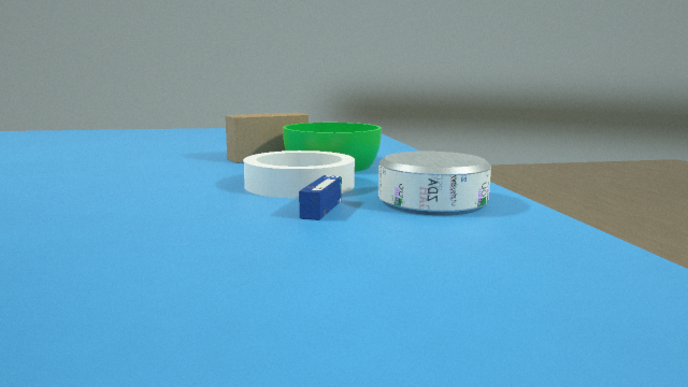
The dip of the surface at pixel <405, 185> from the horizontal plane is 90 degrees.
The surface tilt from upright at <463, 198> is 0 degrees.
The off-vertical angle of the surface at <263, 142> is 0 degrees.
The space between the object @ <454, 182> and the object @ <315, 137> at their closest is 8.7 centimetres.
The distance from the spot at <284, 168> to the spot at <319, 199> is 7.6 centimetres.
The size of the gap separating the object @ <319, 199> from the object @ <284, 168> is 1.2 centimetres.
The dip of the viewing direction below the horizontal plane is 13 degrees.
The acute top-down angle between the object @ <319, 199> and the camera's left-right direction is 75 degrees.
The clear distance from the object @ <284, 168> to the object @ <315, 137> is 0.5 centimetres.
